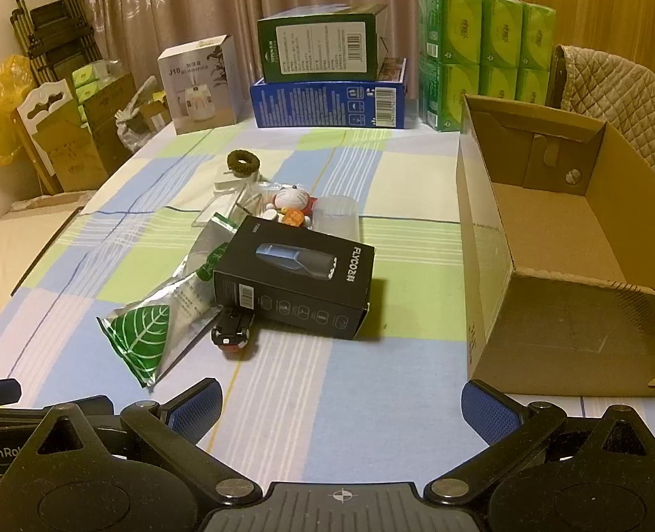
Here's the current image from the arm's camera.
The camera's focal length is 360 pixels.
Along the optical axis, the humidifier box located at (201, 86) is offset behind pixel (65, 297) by 25cm.
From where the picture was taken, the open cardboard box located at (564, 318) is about 19cm away.
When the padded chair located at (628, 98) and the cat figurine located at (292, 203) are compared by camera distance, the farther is the padded chair.
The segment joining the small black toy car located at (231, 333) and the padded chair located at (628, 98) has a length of 88cm.
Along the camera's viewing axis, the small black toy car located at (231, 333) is 30cm out.
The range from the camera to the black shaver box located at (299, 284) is 29cm.
